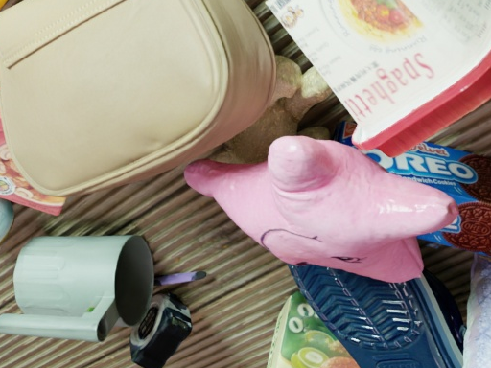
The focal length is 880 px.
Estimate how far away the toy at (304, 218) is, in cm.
59.3
